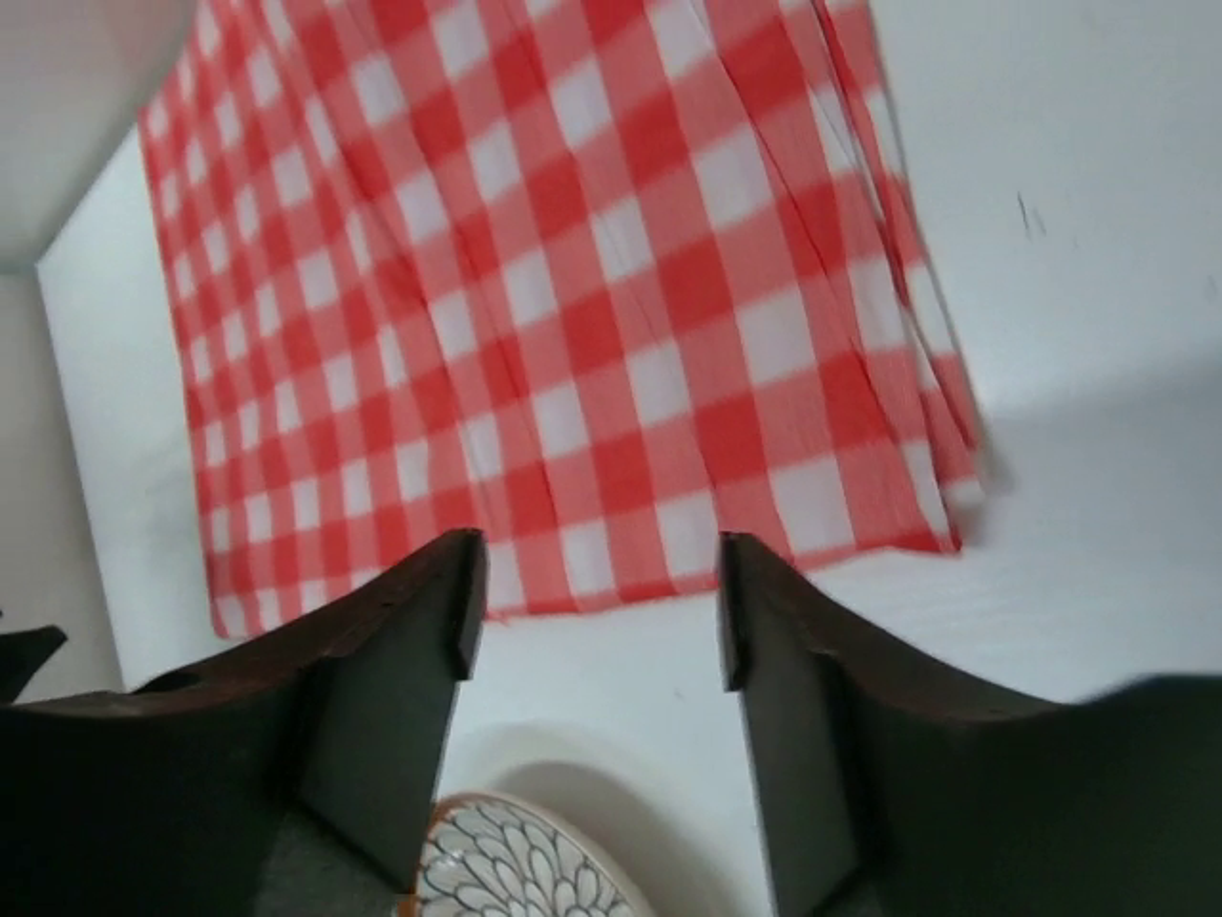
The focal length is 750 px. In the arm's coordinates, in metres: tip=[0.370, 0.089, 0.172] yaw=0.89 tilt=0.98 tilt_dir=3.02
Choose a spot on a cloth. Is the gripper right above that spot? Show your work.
Cloth: pixel (554, 287)
Going straight down, the gripper lands at: (870, 481)
Offset right in the picture ~ -0.149 m
Offset up in the picture ~ 0.077 m
Picture right, in the arm's axes = (cos(yaw), sin(yaw)) = (cos(0.89), sin(0.89)) = (0.629, 0.777)
Picture up, in the arm's axes = (-sin(yaw), cos(yaw)) = (-0.777, 0.629)
Move = offset right * picture right + offset up * picture up = -0.149 * (0.629, 0.777) + 0.077 * (-0.777, 0.629) = (-0.154, -0.067) m
New position = tip + move = (0.370, 0.089) + (-0.154, -0.067) = (0.216, 0.022) m
Length of the move = sqrt((-0.154)**2 + (-0.067)**2) = 0.168 m
Lined up (within 0.02 m)? 0.168 >= 0.02, so no
